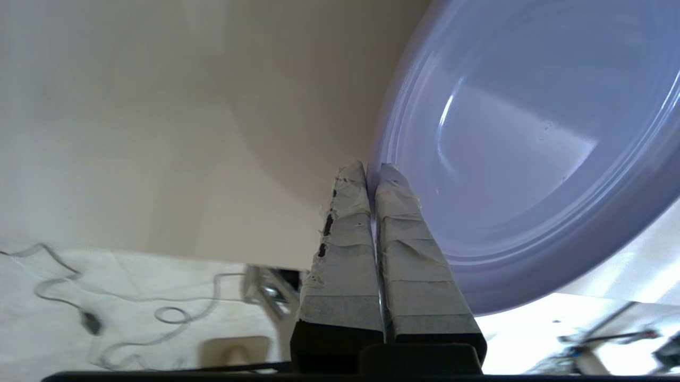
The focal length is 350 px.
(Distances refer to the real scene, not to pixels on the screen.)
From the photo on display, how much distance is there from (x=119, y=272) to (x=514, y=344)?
9.123ft

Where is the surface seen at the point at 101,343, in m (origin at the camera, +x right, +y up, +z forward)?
(-1.133, -0.699, 1.593)

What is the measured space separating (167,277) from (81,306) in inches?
15.00

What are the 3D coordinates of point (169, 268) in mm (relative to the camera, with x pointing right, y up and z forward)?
(-708, -302, 1397)

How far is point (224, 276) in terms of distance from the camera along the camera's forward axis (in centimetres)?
150.1

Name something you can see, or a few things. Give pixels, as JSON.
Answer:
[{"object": "plate", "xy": [510, 153]}]

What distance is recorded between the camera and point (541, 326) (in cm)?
264.3

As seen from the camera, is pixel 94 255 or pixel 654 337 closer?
pixel 94 255

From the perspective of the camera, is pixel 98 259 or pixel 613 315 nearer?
pixel 98 259

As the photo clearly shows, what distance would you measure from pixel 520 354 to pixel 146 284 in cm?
290.2

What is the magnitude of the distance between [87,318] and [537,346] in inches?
125.56

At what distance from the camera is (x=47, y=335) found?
147.4cm

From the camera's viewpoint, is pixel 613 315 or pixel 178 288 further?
pixel 613 315

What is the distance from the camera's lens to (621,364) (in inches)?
139.97

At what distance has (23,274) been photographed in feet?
4.095

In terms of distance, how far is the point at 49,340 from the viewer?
1503 mm

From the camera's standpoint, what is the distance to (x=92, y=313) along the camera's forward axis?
1.455 meters

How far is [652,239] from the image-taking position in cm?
33.2
